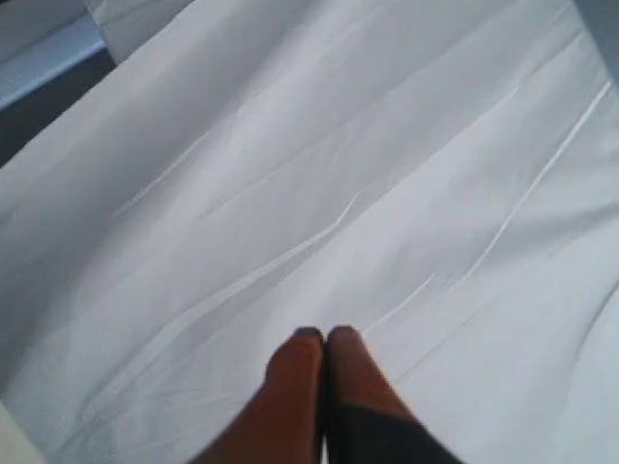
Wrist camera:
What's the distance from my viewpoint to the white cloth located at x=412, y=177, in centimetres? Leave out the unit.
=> 89.8
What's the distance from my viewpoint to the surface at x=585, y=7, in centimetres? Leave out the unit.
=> 96.3
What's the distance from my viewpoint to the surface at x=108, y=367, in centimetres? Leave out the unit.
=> 78.7
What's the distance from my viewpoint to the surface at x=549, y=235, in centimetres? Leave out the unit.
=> 95.7
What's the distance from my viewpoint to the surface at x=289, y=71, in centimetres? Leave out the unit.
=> 85.4
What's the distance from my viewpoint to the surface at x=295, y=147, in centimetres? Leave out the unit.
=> 85.2
